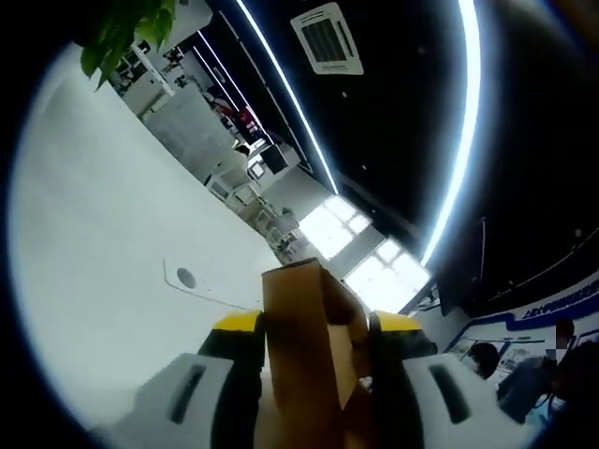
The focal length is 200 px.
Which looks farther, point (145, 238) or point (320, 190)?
point (320, 190)

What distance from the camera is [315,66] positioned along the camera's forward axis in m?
1.97

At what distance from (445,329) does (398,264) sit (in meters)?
1.92

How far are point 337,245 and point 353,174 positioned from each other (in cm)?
177.8

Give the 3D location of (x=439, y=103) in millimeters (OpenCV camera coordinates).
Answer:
(1224, -1210, 1351)

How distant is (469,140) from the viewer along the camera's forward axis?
1.21m

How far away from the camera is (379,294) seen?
396.4cm

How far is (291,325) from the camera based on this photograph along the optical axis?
0.323ft

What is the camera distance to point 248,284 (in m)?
0.49

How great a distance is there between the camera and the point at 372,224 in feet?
16.13

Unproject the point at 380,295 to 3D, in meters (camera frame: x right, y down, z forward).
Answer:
(1.443, 1.461, 3.943)

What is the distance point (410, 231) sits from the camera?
373.3cm

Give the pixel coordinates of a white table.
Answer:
[112,281]

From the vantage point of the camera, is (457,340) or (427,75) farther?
(457,340)

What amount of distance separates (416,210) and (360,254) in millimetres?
1888

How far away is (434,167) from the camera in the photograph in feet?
6.85

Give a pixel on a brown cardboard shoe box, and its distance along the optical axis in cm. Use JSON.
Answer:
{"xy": [309, 346], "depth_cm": 9.0}

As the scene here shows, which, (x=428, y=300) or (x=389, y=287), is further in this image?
(x=389, y=287)

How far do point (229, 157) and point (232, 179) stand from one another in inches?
11.26
